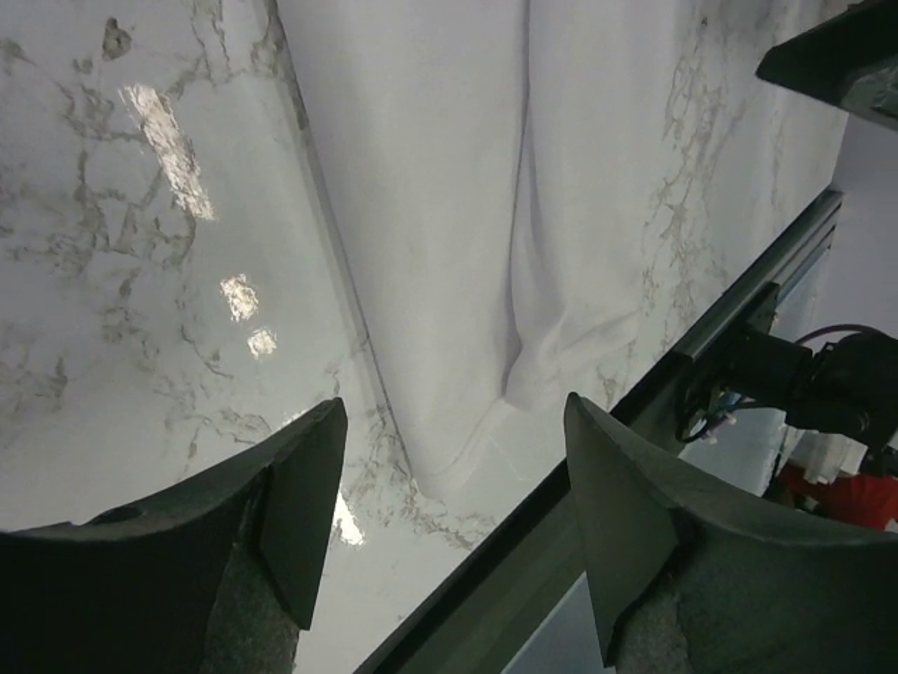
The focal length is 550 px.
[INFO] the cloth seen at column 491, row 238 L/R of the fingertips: right
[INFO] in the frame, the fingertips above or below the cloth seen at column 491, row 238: below
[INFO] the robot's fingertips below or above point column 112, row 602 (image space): above
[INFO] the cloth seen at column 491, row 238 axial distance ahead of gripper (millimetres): 104
